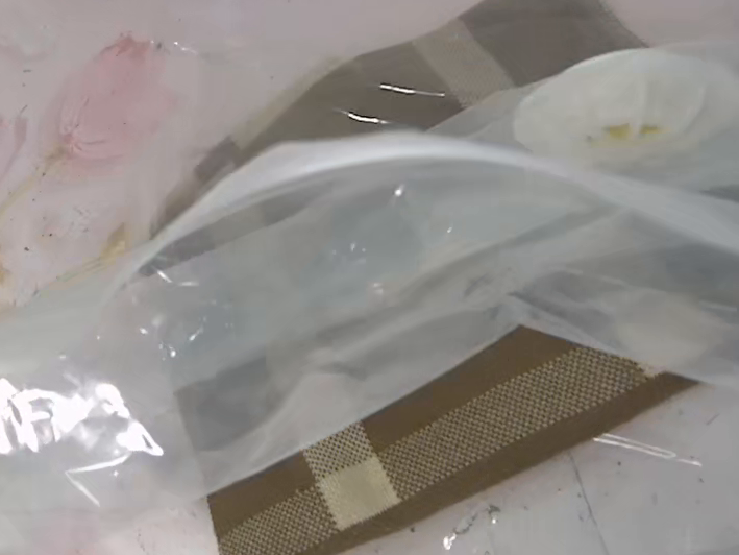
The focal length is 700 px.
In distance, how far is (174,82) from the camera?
488mm

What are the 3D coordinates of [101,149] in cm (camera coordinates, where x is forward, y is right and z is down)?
(48.7, -19.7, -8.8)

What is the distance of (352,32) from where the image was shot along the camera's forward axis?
1.513ft

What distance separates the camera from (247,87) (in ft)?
1.540

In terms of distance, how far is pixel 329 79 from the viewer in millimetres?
453

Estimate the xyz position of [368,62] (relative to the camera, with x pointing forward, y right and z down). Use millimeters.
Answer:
(450, -4, -126)

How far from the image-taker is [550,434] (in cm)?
33.1

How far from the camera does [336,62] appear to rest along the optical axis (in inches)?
17.99

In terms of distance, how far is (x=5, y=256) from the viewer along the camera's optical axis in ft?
1.557

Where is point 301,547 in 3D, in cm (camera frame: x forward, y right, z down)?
(32.6, -3.3, 11.1)

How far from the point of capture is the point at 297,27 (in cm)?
47.6

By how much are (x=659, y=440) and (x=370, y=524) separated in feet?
0.403

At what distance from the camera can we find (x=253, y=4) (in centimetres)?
49.4
